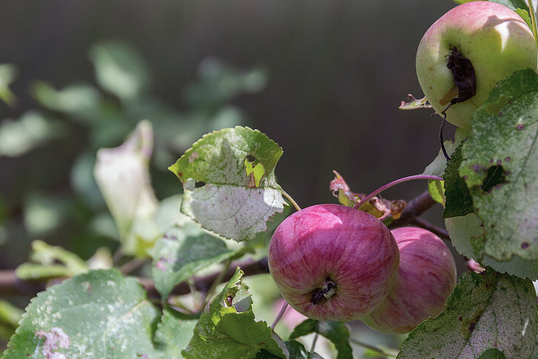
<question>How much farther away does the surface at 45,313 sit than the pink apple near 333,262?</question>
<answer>5.0 cm</answer>
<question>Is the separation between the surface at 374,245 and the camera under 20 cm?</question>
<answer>Nope</answer>
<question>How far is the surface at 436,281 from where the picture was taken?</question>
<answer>34.8 cm</answer>
